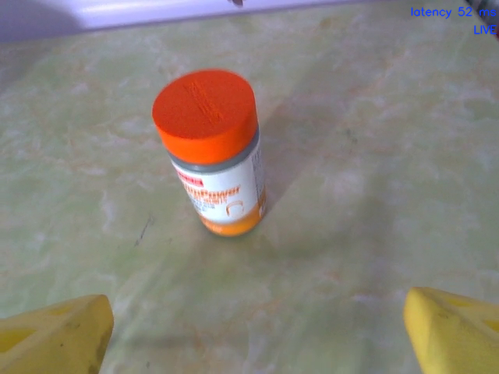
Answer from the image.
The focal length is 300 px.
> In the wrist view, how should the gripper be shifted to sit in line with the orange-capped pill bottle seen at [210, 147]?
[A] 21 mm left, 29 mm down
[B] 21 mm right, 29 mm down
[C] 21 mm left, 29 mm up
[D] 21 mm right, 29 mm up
[C] 21 mm left, 29 mm up
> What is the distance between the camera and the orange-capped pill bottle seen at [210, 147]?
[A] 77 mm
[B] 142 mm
[B] 142 mm
